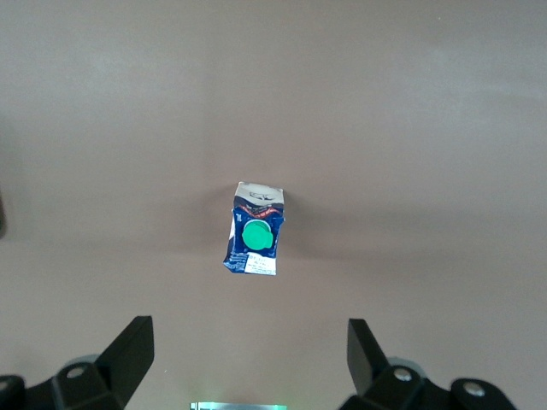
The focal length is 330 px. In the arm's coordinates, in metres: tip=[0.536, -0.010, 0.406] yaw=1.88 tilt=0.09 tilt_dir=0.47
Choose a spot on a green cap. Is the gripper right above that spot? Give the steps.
Green cap: at (257, 232)
Where the gripper would land: (261, 218)
Error right in the picture ≈ -0.005 m
Error up in the picture ≈ -0.014 m
Picture right, in the arm's axes = (cos(yaw), sin(yaw)) = (cos(1.88), sin(1.88)) = (-0.304, 0.953)
Picture up, in the arm's axes = (-sin(yaw), cos(yaw)) = (-0.953, -0.304)
Move = error right × picture right + error up × picture up = -0.005 × (-0.304, 0.953) + (-0.014) × (-0.953, -0.304) = (0.015, -0.001) m
Goal = tip + move = (0.536, -0.010) + (0.015, -0.001) = (0.551, -0.011) m
Length of the move = √(0.015² + (-0.001)²) = 0.015 m
Lined up (within 0.02 m)? 0.015 < 0.02, so yes
